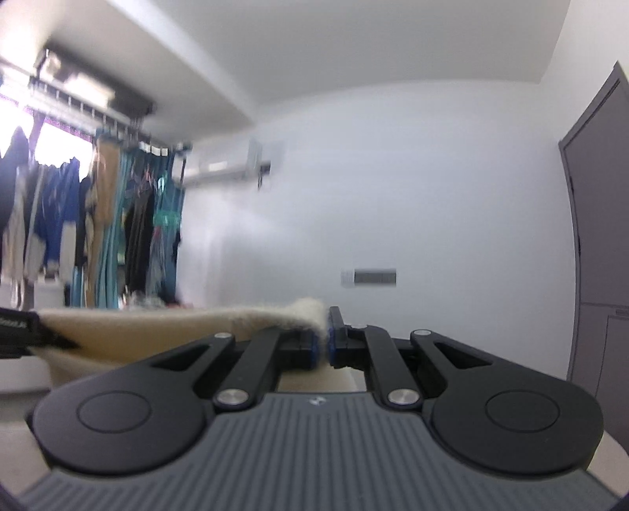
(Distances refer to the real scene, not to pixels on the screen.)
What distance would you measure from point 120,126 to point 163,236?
772 mm

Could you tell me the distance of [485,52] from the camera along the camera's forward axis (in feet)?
4.50

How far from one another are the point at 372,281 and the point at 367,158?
80.9cm

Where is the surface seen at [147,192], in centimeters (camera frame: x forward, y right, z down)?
(161.4, -109.0, -31.2)

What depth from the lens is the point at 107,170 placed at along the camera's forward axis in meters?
1.25

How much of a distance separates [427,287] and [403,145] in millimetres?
937

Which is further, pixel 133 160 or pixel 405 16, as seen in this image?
pixel 133 160

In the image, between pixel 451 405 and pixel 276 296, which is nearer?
pixel 451 405

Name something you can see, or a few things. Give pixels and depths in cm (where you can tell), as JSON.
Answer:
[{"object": "air conditioner", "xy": [228, 165], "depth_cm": 200.9}, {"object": "rail", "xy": [98, 114], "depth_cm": 121.2}, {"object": "sweater", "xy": [157, 318]}]

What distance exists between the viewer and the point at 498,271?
1.62m

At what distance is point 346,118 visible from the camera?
1.96m

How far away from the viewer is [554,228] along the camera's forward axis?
1.54 meters

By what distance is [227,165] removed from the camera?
200.9 cm

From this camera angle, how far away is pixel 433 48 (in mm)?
1437

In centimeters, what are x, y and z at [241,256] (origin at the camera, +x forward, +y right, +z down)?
(208.4, -57.2, 11.0)

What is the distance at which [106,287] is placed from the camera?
1292 mm

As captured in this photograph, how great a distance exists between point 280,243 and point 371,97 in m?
1.24

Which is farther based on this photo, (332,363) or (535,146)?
(535,146)
